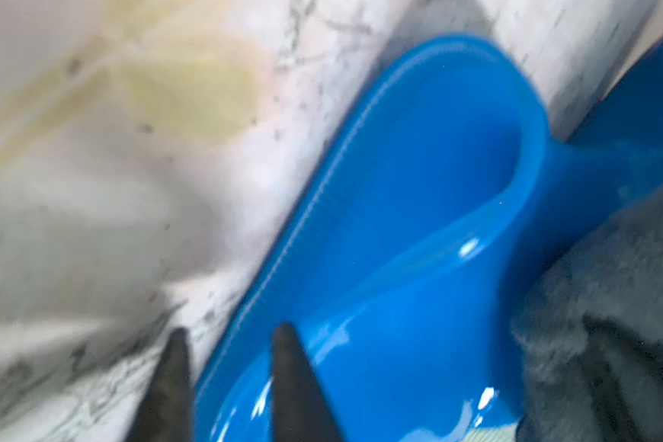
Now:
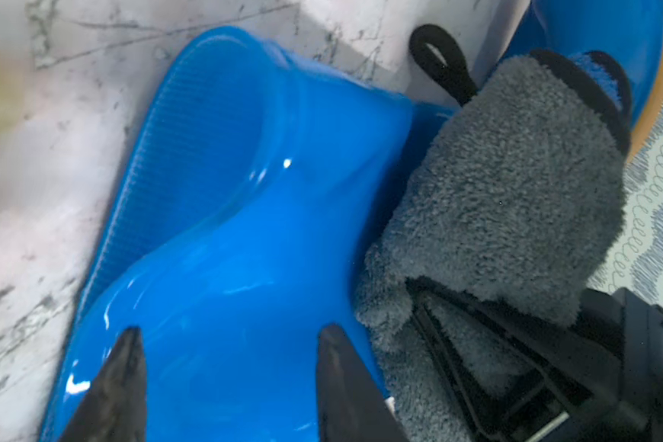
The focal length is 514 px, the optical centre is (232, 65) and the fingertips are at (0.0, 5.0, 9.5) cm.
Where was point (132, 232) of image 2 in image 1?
[302, 252]
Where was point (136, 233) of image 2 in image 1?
[305, 254]
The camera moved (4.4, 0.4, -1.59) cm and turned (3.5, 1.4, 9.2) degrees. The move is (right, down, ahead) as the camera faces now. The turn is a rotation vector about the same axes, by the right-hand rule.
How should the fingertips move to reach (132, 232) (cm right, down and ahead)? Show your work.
Match in image 1: (302, 252)
Lens distortion: small
Corrected for the turn = (302, 252) rotated by (-3.5, -1.4, -9.2) degrees = (323, 274)
Shift in x = 323 - 132 = 191 px
Pixels from centre = 323 - 232 = 91 px
Depth = (focal length * move right - pixels from centre * move ahead) / shift = (514 * 4.4 - 91 * (-1.59)) / 191 = (2261.6 - (-144.69)) / 191 = 2406.29 / 191 = 12.6 cm
Right of the camera: about -2.4 cm
Down from the camera: about 3.8 cm
From the fingertips = (right, down, depth) - fingertips = (-2.4, 3.8, 12.6) - (0.0, 5.0, 9.5) = (-2.4, -1.2, 3.1) cm
Between the fingers? no
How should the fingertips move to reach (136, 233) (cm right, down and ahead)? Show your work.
Match in image 1: (305, 254)
Lens distortion: small
Corrected for the turn = (305, 254) rotated by (-3.5, -1.4, -9.2) degrees = (326, 276)
Shift in x = 326 - 136 = 190 px
Pixels from centre = 326 - 232 = 94 px
Depth = (focal length * move right - pixels from centre * move ahead) / shift = (514 * 4.4 - 94 * (-1.59)) / 190 = (2261.6 - (-149.46)) / 190 = 2411.06 / 190 = 12.7 cm
Right of the camera: about -2.4 cm
Down from the camera: about 3.9 cm
From the fingertips = (right, down, depth) - fingertips = (-2.4, 3.9, 12.7) - (0.0, 5.0, 9.5) = (-2.4, -1.1, 3.2) cm
Between the fingers? no
